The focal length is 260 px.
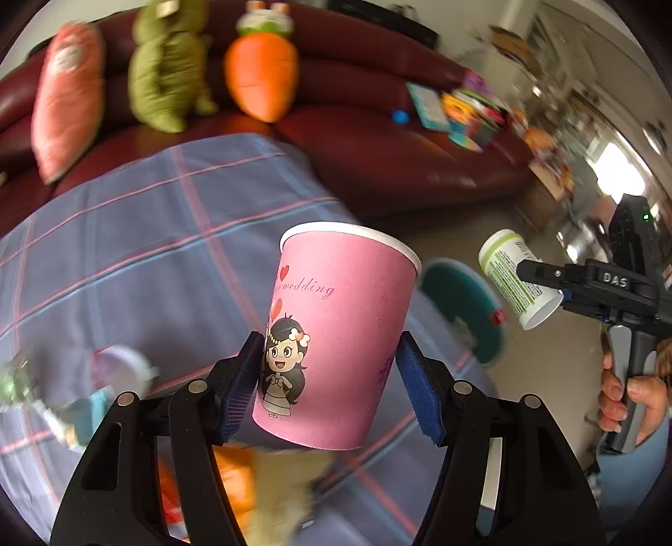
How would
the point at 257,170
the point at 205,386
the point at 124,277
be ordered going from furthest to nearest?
the point at 257,170
the point at 124,277
the point at 205,386

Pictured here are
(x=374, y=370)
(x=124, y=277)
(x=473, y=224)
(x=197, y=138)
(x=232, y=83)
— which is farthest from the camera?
(x=473, y=224)

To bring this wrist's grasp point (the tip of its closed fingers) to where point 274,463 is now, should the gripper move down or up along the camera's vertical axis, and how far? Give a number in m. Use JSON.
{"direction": "down", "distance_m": 0.108}

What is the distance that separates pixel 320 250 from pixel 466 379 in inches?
11.07

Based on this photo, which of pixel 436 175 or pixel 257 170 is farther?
pixel 436 175

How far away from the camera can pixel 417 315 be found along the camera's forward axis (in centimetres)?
30.7

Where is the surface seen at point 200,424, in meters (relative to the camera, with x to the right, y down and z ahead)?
(-0.034, 0.041, 0.055)

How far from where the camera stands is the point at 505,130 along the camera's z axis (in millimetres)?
1292

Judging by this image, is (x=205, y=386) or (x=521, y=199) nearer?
(x=205, y=386)

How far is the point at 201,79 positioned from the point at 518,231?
2.17 m

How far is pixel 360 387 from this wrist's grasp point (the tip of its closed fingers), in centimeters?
4.4

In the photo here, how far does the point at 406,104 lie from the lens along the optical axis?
3.546ft

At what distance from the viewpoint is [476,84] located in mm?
1042

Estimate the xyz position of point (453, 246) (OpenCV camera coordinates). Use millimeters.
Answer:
(648, -137, 1219)

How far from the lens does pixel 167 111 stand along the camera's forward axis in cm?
48.1

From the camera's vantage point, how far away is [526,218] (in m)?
1.53

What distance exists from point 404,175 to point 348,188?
0.21 metres

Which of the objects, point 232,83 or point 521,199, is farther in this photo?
point 521,199

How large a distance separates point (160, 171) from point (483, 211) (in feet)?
4.77

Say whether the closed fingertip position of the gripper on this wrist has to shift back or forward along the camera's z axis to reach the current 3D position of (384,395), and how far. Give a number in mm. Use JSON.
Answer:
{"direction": "forward", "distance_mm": 109}

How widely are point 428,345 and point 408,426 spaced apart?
0.332 ft

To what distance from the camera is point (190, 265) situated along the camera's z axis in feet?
0.89

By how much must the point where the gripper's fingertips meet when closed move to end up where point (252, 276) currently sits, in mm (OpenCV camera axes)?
(-85, -31, 153)

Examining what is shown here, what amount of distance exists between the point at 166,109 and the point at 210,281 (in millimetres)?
571

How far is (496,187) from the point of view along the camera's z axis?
1.06 meters

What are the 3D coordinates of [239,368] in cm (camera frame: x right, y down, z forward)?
(-3.1, 3.3, 8.2)

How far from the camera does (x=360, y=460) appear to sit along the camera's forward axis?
7.66 inches
